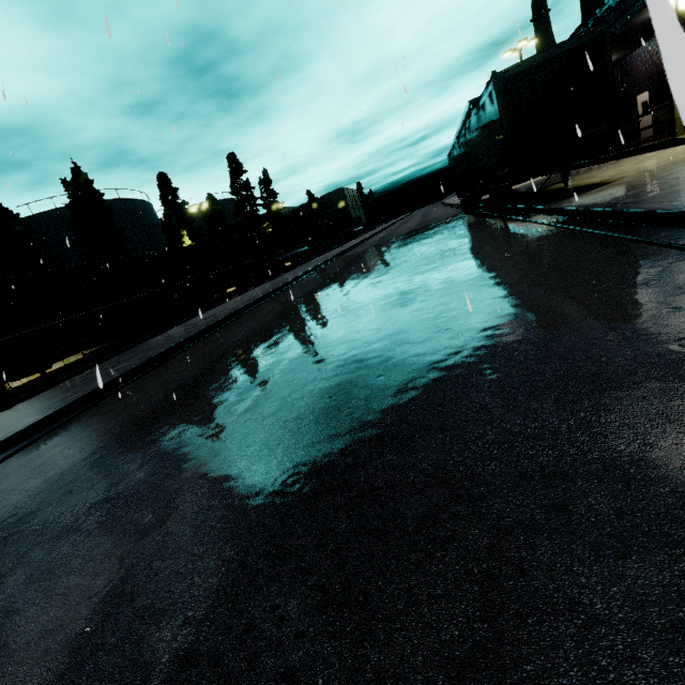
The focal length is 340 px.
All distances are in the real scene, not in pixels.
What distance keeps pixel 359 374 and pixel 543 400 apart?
6.57 feet

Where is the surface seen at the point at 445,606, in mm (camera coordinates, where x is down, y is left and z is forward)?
(1073, -420, 1394)

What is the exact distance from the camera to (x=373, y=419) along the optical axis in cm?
294

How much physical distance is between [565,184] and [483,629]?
1509cm

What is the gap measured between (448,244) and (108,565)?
1165 cm

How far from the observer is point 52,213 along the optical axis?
111 feet

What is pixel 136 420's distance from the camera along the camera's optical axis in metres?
5.52

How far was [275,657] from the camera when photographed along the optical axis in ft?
4.74

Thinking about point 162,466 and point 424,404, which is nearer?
point 424,404

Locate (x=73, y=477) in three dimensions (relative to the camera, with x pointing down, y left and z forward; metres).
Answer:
(1.65, 3.28, 4.18)

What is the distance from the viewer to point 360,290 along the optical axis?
9.39 meters

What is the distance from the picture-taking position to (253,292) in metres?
22.0

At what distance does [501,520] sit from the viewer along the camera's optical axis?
1.65 m

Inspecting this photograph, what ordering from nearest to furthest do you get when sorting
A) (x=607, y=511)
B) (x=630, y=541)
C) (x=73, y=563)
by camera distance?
(x=630, y=541) < (x=607, y=511) < (x=73, y=563)

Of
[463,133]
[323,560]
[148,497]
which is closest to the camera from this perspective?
[323,560]

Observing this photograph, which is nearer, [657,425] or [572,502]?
[572,502]

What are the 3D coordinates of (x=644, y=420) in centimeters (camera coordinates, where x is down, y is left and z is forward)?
(43, -168, 190)

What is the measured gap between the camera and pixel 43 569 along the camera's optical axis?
8.63 ft

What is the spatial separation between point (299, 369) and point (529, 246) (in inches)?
211

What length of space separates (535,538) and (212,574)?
1.74m

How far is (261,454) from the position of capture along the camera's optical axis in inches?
121

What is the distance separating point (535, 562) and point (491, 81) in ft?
37.9

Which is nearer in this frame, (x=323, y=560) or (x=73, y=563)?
(x=323, y=560)
